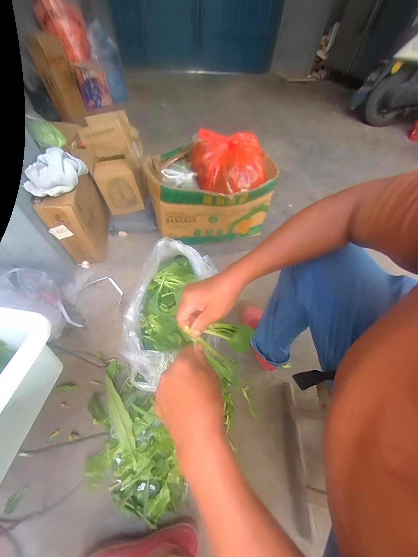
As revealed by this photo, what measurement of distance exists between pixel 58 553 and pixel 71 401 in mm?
268

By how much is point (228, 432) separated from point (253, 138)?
39.09 inches

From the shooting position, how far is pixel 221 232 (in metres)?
0.75

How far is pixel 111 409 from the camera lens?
0.50m

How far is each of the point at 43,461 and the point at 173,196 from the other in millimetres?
737

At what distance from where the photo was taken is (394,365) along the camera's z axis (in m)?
0.18

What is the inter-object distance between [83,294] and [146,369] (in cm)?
40.2

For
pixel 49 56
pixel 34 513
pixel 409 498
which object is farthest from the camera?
pixel 49 56

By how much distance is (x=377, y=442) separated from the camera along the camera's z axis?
0.18 metres

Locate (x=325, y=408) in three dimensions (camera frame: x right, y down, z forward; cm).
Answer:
(24.1, 26.8, 39.0)

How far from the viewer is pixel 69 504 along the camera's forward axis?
0.42 metres

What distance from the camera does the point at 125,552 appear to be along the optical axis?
0.36m

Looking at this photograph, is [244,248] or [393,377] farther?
[244,248]

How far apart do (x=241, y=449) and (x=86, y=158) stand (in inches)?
43.76

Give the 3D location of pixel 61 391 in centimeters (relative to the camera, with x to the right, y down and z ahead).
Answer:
(-40.7, 31.1, 52.1)

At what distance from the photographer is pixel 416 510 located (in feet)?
0.46

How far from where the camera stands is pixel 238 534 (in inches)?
5.73

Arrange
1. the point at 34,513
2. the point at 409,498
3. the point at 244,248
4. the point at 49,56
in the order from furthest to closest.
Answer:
the point at 49,56 > the point at 244,248 > the point at 34,513 > the point at 409,498

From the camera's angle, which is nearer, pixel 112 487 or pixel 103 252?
pixel 112 487

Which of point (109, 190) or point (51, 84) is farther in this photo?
point (51, 84)

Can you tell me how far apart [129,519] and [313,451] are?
1.559 feet

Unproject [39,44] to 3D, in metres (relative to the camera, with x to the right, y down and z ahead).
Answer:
(-1.365, -1.889, 1.523)

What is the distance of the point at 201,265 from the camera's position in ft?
2.00
